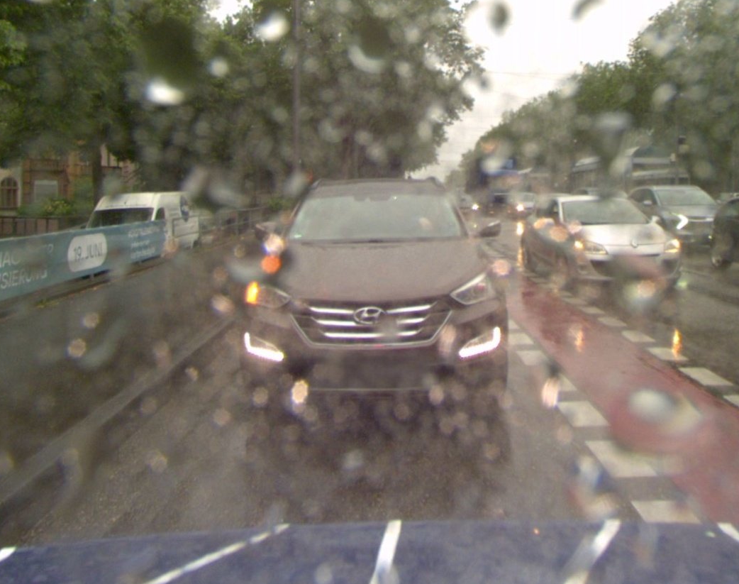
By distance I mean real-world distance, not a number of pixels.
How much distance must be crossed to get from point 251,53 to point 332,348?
34457mm

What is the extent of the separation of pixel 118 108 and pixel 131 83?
2.09 m

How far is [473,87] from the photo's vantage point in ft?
154

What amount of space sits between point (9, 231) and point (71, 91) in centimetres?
2394

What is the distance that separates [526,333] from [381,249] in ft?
6.45

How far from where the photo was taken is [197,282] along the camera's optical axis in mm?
11510

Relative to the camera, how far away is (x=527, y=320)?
27.1 feet

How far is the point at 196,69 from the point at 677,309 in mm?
25695

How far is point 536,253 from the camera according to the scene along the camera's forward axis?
11.5 meters

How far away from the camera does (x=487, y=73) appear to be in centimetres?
3775

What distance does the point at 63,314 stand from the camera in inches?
335

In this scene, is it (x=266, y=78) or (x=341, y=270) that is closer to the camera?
(x=341, y=270)

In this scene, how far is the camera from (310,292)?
440cm

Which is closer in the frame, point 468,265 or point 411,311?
point 411,311

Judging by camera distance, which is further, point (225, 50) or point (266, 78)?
point (266, 78)

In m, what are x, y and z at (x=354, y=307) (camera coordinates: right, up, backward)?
(-0.08, -0.09, -4.13)

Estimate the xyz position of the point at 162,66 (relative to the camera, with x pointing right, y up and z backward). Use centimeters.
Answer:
(-932, 1018, -2845)

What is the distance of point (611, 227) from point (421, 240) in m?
5.69

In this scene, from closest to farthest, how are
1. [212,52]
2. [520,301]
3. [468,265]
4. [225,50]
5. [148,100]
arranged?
[468,265] < [520,301] < [148,100] < [225,50] < [212,52]

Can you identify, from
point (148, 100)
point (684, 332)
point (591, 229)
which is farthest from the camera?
point (148, 100)

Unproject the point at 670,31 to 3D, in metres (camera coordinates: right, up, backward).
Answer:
(31.74, 27.08, -63.22)

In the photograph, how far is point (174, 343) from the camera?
7.11 m

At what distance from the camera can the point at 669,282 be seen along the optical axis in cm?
905
